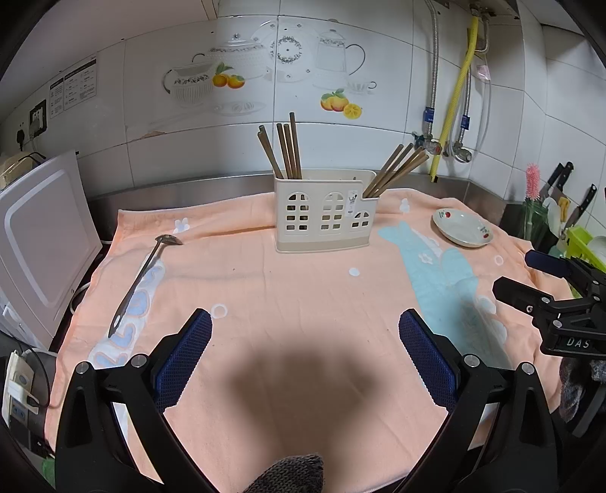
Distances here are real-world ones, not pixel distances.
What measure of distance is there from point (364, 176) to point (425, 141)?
0.24 m

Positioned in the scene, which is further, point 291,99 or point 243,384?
point 291,99

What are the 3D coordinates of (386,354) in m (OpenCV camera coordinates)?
(0.104, 0.140, 0.263)

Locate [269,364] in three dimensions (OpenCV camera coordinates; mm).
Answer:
(-42, 141, 249)

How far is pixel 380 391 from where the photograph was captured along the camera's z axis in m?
0.22

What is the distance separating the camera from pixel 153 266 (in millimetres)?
357

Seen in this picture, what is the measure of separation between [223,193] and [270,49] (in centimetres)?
32.3

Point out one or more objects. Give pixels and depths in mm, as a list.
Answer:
- metal spoon (130,292): 295 mm
- white tiled wall (379,125): 486 mm
- peach towel (288,288): 357 mm
- cream utensil holder (326,211): 399 mm

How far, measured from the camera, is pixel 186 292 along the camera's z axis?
1.048ft

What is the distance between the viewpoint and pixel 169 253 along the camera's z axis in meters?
0.39

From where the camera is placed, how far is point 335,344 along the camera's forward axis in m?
0.28

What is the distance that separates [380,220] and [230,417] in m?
0.53

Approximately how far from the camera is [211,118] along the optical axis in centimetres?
39.3

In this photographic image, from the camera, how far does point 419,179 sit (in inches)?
22.38

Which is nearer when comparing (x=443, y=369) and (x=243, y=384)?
(x=443, y=369)

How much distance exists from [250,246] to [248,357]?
0.23 meters

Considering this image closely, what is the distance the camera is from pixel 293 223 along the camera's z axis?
406 mm

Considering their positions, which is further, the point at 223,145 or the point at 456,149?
the point at 456,149
